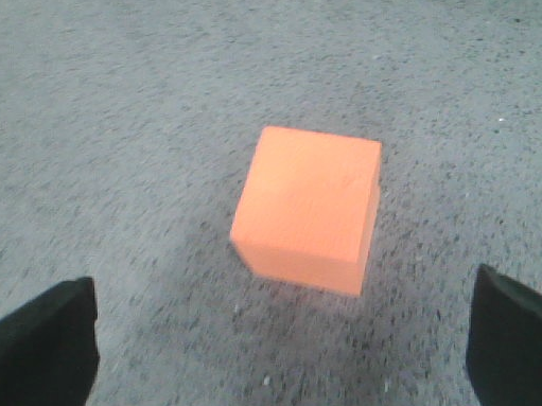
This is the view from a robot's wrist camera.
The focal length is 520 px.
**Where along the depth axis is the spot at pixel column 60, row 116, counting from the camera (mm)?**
366 millimeters

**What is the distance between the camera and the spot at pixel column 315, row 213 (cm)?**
23.5 centimeters

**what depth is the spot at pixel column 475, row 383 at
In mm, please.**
97 millimeters

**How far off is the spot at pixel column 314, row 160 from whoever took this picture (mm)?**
244 millimeters

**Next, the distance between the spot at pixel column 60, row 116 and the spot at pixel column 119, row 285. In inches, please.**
5.4 inches

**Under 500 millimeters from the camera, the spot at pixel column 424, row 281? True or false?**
True

